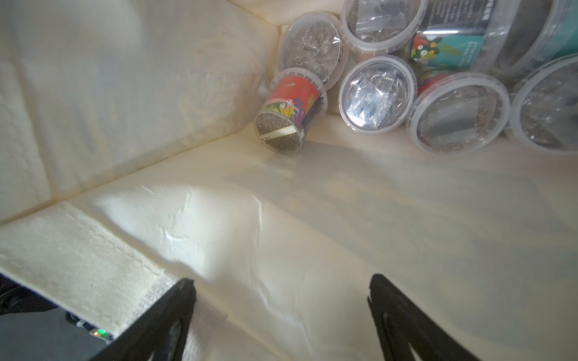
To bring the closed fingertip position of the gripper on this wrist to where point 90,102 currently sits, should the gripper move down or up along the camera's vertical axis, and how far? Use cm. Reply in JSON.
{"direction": "up", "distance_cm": 8.8}

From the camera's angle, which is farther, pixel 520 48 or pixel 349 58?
pixel 349 58

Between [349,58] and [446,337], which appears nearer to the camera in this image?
[446,337]

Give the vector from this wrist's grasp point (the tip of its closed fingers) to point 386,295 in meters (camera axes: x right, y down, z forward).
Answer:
(0.041, -0.005, -0.014)

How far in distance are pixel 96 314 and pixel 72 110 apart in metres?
0.096

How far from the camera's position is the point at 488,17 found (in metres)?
0.156

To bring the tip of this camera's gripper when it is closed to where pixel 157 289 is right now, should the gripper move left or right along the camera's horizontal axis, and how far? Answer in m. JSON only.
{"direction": "left", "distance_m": 0.064}

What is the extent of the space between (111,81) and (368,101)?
20.7 cm

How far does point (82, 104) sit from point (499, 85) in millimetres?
275

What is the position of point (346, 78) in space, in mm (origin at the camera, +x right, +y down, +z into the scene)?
(67, -94, 211)

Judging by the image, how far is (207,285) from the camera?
11.0cm

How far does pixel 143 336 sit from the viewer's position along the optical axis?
0.064 m

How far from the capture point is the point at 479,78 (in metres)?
0.155

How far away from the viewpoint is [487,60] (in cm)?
16.5

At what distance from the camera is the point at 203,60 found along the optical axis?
0.184m

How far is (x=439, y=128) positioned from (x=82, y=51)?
0.250 metres

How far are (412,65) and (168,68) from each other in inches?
8.65

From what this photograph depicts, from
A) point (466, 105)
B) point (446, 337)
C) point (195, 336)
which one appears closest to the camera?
point (446, 337)

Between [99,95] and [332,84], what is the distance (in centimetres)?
21.3

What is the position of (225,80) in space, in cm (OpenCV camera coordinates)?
(-6.0, -9.4, 21.4)

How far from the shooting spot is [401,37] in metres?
0.184

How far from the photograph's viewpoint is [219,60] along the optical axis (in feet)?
0.658

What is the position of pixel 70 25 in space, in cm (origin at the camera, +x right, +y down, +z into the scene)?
(-9.8, -6.4, 9.3)

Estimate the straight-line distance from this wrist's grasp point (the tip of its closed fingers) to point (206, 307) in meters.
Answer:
0.040

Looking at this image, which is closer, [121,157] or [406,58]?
[121,157]

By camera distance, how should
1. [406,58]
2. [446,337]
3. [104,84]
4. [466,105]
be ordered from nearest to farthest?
[446,337], [104,84], [466,105], [406,58]

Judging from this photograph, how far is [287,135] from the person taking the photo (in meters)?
0.216
